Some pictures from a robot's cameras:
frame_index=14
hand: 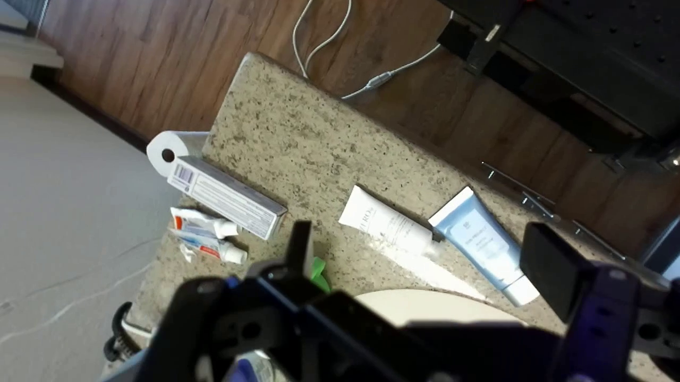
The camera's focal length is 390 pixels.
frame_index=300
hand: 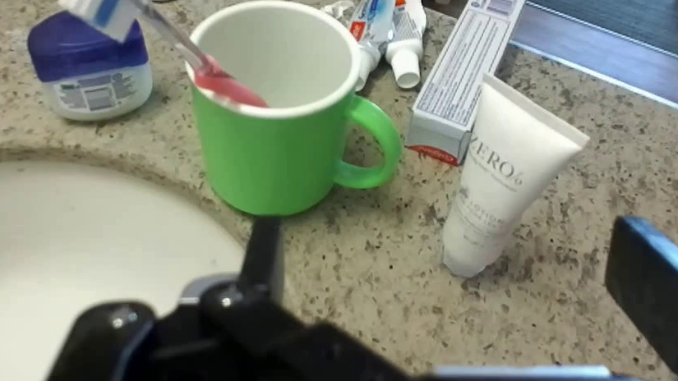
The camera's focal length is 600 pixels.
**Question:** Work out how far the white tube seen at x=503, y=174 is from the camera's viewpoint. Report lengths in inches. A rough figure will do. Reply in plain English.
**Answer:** The depth of the white tube seen at x=503, y=174 is 9 in.

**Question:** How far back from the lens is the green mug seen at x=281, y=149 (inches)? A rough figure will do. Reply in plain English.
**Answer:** Measured from the camera, the green mug seen at x=281, y=149 is 10 in away.

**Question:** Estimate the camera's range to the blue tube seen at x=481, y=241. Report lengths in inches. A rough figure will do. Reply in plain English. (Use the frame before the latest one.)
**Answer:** The blue tube seen at x=481, y=241 lies at roughly 15 in from the camera.

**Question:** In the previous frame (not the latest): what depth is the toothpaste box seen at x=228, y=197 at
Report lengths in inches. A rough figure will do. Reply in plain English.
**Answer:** The camera is separated from the toothpaste box seen at x=228, y=197 by 17 in.

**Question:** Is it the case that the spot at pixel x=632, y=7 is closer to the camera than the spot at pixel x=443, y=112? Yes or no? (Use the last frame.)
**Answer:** no

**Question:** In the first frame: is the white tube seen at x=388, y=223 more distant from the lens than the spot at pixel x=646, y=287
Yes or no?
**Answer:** yes

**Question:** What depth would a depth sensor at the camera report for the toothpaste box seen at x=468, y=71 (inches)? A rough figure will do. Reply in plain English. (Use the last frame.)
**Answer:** The toothpaste box seen at x=468, y=71 appears at a camera distance of 14 in.

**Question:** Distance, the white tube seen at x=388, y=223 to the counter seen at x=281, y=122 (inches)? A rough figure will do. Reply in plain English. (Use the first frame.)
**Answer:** Straight-line distance, the white tube seen at x=388, y=223 to the counter seen at x=281, y=122: 7 in.

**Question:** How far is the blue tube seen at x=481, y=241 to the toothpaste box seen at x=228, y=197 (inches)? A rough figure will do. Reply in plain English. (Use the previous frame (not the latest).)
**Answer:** The distance from the blue tube seen at x=481, y=241 to the toothpaste box seen at x=228, y=197 is 11 in.

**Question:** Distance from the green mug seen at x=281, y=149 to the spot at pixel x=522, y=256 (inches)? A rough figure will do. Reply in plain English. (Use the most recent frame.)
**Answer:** In the real scene, the spot at pixel x=522, y=256 and the green mug seen at x=281, y=149 are separated by 6 in, point to point.

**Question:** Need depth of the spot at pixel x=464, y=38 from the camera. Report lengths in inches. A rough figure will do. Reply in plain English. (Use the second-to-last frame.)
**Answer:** The range from the camera to the spot at pixel x=464, y=38 is 41 in.

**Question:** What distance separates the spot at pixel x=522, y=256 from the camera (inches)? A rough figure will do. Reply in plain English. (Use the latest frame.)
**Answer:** Relative to the camera, the spot at pixel x=522, y=256 sits at a depth of 12 in.

